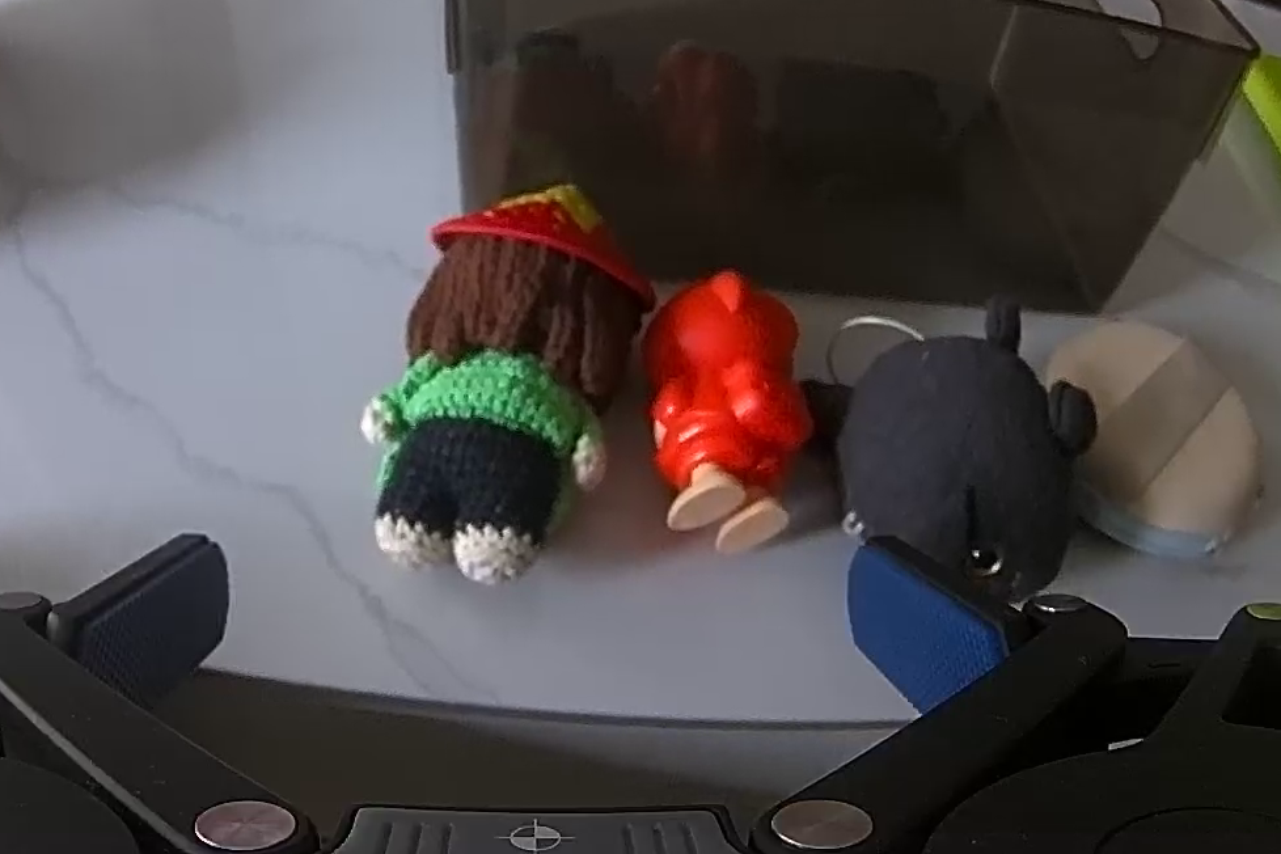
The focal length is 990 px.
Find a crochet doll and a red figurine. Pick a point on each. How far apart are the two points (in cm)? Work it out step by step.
Crochet doll: pixel (527, 317), depth ≈ 28.9 cm
Red figurine: pixel (730, 411), depth ≈ 28.3 cm
Difference in the image plane ≈ 6.6 cm
Depth difference = 28.9 - 28.3 = 0.6 cm
Straight-line distance = √(difference in the image plane² + depth difference²) = √(6.6² + 0.6²) = 6.6 cm
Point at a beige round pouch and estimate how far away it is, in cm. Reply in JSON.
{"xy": [1167, 477], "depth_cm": 27.5}
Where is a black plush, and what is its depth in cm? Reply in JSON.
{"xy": [956, 453], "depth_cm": 25.0}
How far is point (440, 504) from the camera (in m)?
0.278
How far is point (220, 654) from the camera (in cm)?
26.9
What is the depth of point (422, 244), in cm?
39.5
